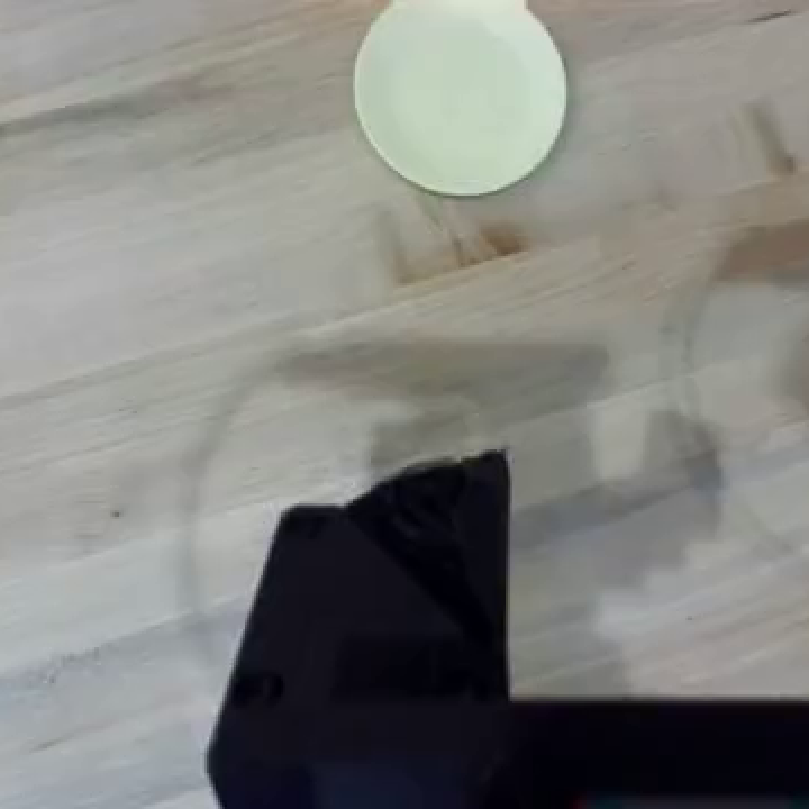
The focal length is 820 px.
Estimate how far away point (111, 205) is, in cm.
43.2
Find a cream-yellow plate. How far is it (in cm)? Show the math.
Position in the image: (461, 93)
Endpoints: (356, 97), (567, 97)
Apparent span = 567 - 356 = 211 px
Actual span ~ 11.4 cm
Depth = focal length * actual span / apparent span = 820 * 11.4 / 211 = 44.3 cm
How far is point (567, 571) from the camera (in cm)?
45.8
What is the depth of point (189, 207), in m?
0.436
